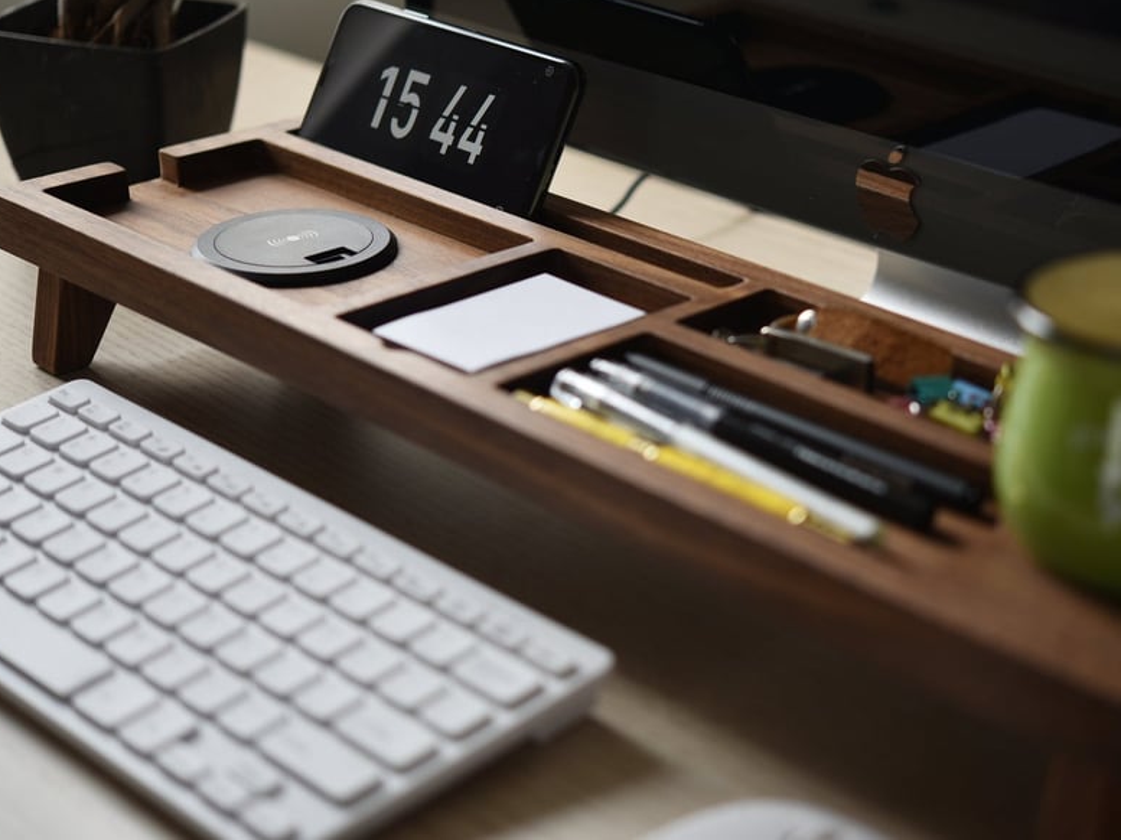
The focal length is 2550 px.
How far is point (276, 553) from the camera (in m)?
0.89
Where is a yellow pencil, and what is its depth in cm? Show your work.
Location: (683, 465)
Endpoints: (517, 391), (851, 539)
Apparent size = sqrt((851 - 517)**2 + (539 - 391)**2) = 365 px
Physical size ~ 12.4 cm
Distance = focal length * physical size / apparent size = 2550 * 12.4 / 365 = 86.6 cm
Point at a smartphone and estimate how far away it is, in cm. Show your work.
Location: (445, 104)
Endpoints: (323, 70), (563, 143)
Apparent size = sqrt((563 - 323)**2 + (143 - 70)**2) = 251 px
Physical size ~ 10.9 cm
Distance = focal length * physical size / apparent size = 2550 * 10.9 / 251 = 110.7 cm
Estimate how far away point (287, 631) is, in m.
0.85
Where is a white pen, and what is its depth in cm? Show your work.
Location: (713, 453)
Endpoints: (557, 375), (882, 533)
Apparent size = sqrt((882 - 557)**2 + (533 - 375)**2) = 361 px
Physical size ~ 12.3 cm
Distance = focal length * physical size / apparent size = 2550 * 12.3 / 361 = 86.9 cm
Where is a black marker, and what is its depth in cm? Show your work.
Location: (824, 438)
Endpoints: (626, 358), (981, 501)
Apparent size = sqrt((981 - 626)**2 + (501 - 358)**2) = 383 px
Physical size ~ 13.1 cm
Distance = focal length * physical size / apparent size = 2550 * 13.1 / 383 = 87.2 cm
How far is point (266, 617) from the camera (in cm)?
85.8
